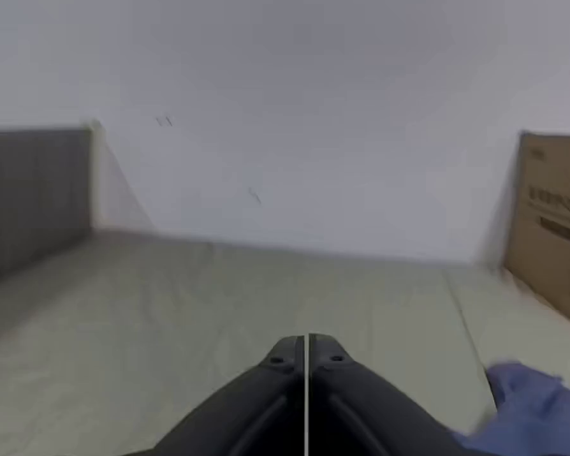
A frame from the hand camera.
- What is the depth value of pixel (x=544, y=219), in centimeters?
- Pixel (x=544, y=219) sits about 96.4 cm away.
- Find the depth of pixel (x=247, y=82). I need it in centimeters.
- It's 111.1 cm away.
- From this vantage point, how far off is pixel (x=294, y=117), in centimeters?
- That's 113.4 cm.
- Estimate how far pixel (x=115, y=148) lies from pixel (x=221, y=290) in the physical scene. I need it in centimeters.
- I get 69.5 cm.
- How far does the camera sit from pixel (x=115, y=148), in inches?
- Approximately 46.6 in.
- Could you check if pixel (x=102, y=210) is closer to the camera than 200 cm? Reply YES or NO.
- YES.
